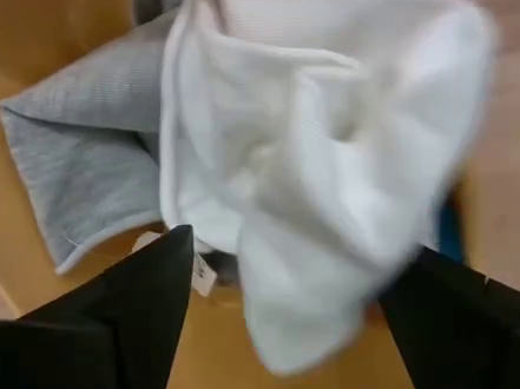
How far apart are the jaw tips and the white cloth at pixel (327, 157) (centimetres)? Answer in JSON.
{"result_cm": 4.0}

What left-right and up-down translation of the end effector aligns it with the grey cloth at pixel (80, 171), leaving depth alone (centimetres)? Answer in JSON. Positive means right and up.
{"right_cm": -6.5, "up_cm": 1.7}

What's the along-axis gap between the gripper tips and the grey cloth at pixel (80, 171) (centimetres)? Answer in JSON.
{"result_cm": 2.1}

